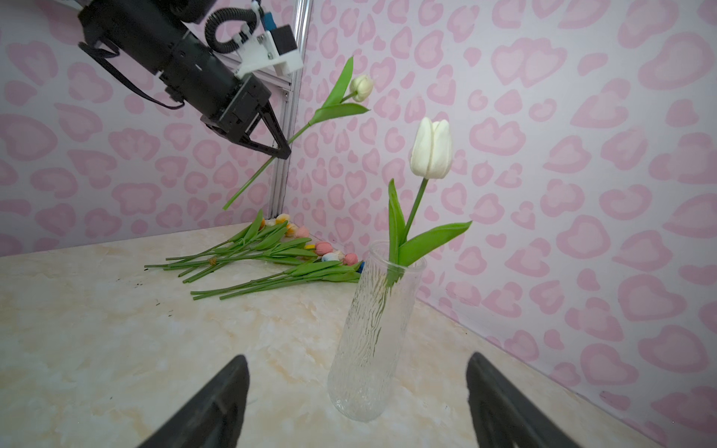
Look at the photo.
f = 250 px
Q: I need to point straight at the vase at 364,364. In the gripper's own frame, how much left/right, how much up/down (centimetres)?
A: right by 1.2, then down by 17.9
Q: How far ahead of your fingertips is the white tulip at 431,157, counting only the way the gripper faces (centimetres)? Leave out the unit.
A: 14.3
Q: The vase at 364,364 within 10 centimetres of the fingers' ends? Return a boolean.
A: False
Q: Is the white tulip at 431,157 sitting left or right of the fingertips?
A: right
